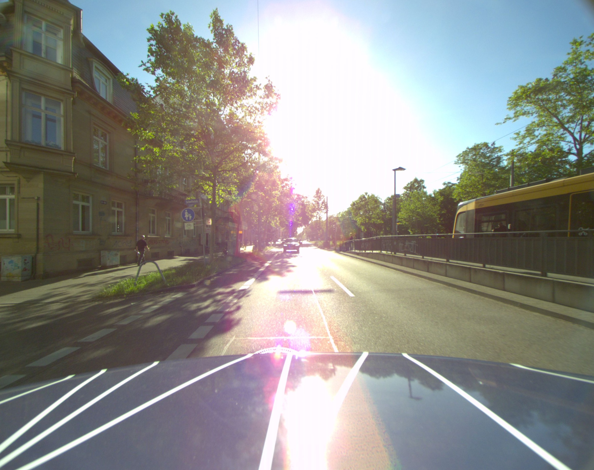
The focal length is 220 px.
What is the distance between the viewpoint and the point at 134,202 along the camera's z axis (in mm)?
13530

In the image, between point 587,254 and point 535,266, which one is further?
point 535,266

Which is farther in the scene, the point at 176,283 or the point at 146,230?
the point at 146,230

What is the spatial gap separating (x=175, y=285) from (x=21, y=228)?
7168 millimetres

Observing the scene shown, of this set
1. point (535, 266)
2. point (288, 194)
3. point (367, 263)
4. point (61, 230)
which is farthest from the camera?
point (288, 194)

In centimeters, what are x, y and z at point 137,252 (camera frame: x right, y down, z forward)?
(-909, 99, 1237)

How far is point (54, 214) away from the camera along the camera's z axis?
8.94 m

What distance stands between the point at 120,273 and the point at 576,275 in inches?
597

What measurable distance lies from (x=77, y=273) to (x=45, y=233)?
207 centimetres

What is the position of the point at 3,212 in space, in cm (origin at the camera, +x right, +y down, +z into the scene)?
(-1233, -93, 902)

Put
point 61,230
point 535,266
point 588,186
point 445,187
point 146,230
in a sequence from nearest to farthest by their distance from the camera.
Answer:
point 535,266 → point 588,186 → point 61,230 → point 146,230 → point 445,187

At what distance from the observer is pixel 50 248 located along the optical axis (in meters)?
8.74

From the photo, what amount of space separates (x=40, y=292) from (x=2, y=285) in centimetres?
233

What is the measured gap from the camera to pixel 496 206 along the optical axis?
10.1m

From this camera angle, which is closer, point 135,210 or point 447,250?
point 447,250

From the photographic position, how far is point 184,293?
703 centimetres

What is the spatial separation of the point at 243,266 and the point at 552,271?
41.9 ft

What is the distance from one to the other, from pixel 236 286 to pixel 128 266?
9.06 meters

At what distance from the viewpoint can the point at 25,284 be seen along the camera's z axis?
26.5 feet

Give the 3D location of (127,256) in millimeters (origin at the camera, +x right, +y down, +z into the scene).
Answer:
(-9947, 1247, 12749)

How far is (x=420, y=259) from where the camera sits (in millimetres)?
9650

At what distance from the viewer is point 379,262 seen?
1270 centimetres

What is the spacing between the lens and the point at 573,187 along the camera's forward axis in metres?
7.42
